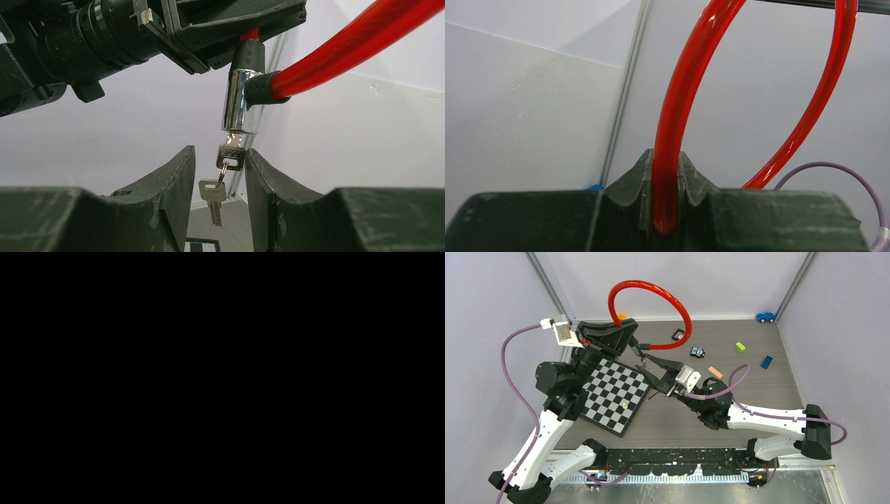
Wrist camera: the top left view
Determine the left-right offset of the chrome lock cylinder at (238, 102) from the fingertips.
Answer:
right 0.5 in
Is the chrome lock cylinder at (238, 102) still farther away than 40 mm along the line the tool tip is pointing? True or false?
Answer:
false
